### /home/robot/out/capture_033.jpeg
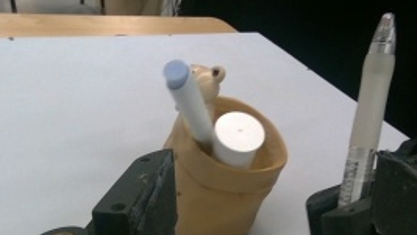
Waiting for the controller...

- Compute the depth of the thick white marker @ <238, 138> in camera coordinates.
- 6.9 inches
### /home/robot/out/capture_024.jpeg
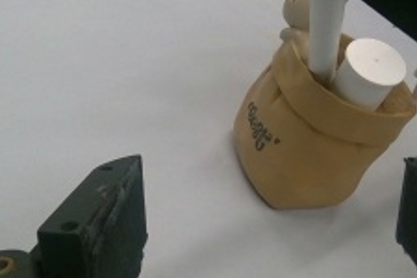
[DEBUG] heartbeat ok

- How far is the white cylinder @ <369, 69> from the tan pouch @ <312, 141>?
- 1.7 inches
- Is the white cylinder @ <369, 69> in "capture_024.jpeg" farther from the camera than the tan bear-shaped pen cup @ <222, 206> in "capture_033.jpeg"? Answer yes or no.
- no
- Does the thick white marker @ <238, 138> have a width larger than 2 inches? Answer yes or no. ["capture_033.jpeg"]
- no
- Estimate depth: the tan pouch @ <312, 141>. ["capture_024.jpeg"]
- 7.5 inches
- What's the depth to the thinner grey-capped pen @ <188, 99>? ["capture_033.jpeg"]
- 6.0 inches
